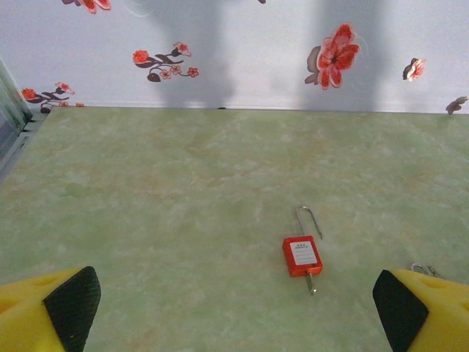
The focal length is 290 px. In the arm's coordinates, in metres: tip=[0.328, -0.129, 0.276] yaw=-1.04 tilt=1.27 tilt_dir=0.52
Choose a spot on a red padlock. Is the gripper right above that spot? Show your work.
Red padlock: pixel (301, 256)
Spot straight below the gripper: below the image
Gap right in the image ≈ 0.092 m
Gap up in the image ≈ 0.133 m
Image right, in the arm's axes = (cos(yaw), sin(yaw)) = (cos(-1.04), sin(-1.04)) = (0.506, -0.862)
Image up, in the arm's axes = (-sin(yaw), cos(yaw)) = (0.862, 0.506)
Move = gap right × image right + gap up × image up = 0.092 × (0.506, -0.862) + 0.133 × (0.862, 0.506) = (0.161, -0.012) m
Goal = tip + move = (0.328, -0.129) + (0.161, -0.012) = (0.489, -0.141) m
Distance to move = √(0.161² + (-0.012)²) = 0.161 m
Lined up (within 0.02 m)? 0.161 ≥ 0.02, so no
